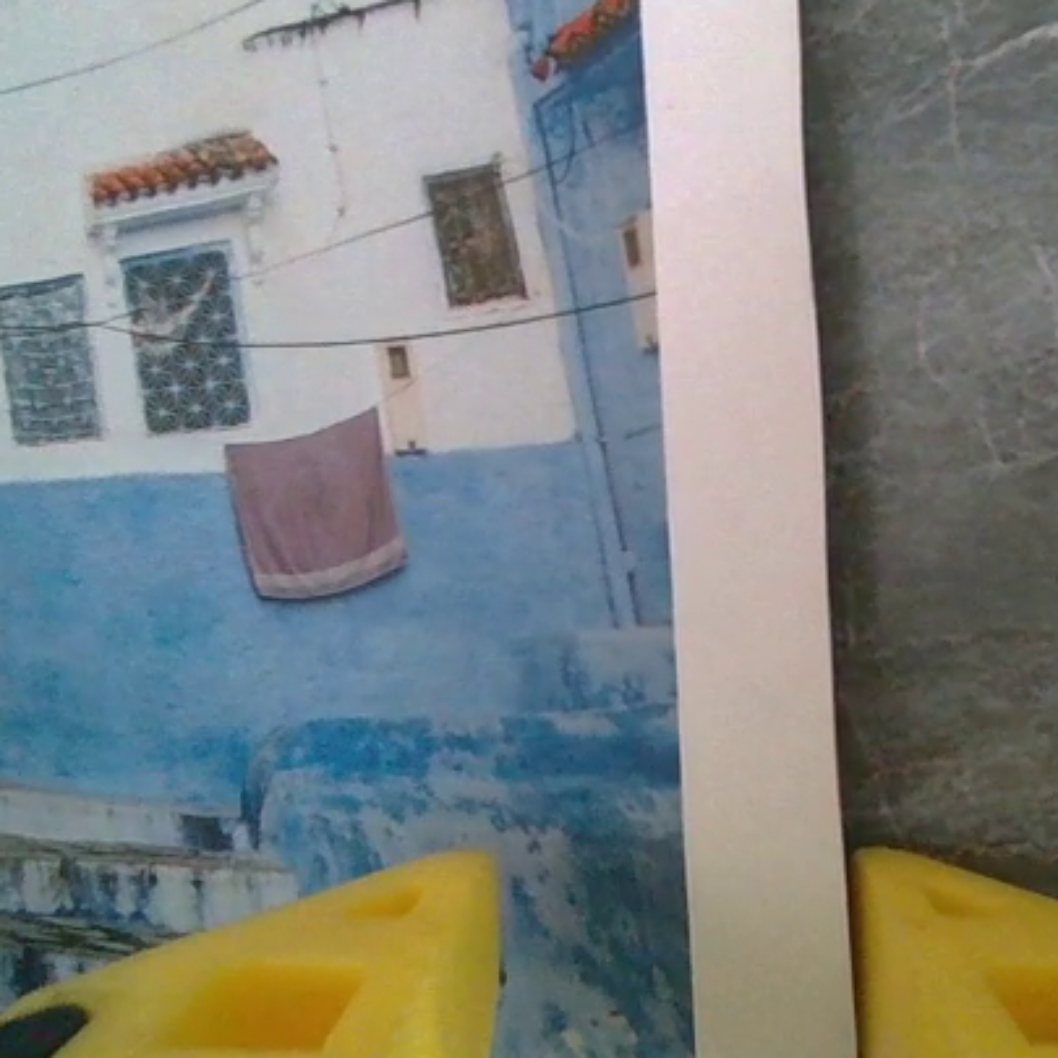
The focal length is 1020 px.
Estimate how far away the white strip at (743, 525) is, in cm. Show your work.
Real size ≈ 1.4 cm
Opposite edges: (673, 529), (824, 521)
Size in the image = √((824 − 673)² + (529 − 521)²) = 151 px
Distance = focal length × real size / size in the image = 1020 × 1.4 / 151 = 9.5 cm
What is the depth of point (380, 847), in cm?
11.5
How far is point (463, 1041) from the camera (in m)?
0.085
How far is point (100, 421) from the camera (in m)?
0.127
